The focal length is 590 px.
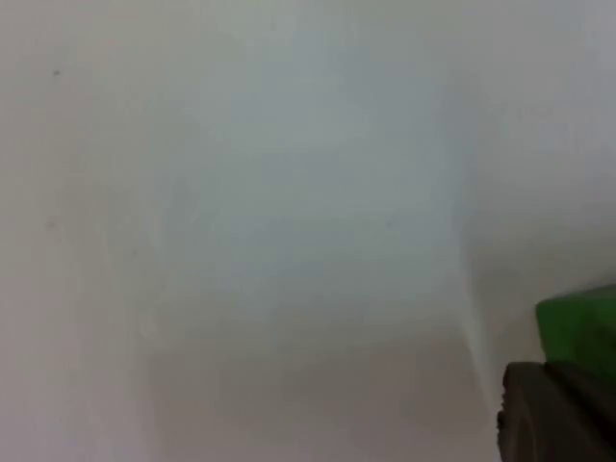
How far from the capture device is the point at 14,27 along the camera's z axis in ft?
0.440

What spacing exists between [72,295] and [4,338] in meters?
0.016

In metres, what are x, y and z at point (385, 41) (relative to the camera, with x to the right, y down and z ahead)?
(0.019, -0.053, 0.157)

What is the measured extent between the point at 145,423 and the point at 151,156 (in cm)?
6.0

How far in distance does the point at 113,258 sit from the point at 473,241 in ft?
0.294

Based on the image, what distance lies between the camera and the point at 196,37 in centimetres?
14.4

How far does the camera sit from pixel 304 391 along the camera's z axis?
0.456ft

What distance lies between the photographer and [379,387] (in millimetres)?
143

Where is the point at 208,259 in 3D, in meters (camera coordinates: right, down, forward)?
(-0.024, 0.004, 0.138)

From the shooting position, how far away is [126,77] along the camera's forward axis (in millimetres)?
139

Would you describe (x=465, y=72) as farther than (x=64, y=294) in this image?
Yes

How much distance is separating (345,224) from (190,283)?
0.133 ft

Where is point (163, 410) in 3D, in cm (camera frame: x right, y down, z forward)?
(-3.3, 3.7, 13.1)

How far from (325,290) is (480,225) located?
4.6 cm

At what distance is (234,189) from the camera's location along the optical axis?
14.1 centimetres

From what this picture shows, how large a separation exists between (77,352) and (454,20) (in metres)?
0.128

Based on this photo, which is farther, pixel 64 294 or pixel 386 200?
pixel 386 200

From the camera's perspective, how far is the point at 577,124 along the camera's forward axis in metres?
0.168

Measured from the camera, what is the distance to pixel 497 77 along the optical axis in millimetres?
163

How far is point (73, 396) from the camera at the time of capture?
0.417ft

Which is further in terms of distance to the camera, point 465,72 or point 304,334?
point 465,72
